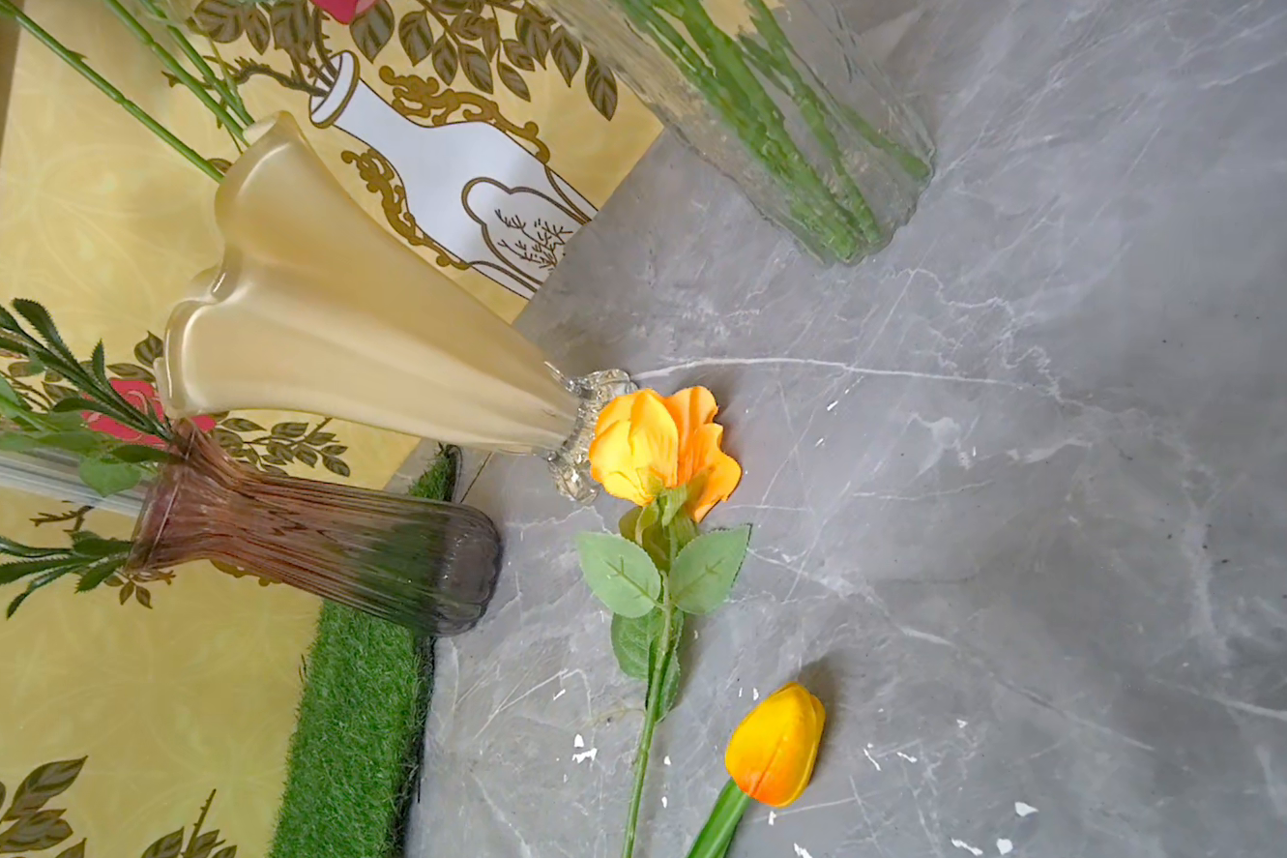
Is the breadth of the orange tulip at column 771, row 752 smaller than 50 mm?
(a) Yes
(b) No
a
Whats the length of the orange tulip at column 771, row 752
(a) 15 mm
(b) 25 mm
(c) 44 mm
c
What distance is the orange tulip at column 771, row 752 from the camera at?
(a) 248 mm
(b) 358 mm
a
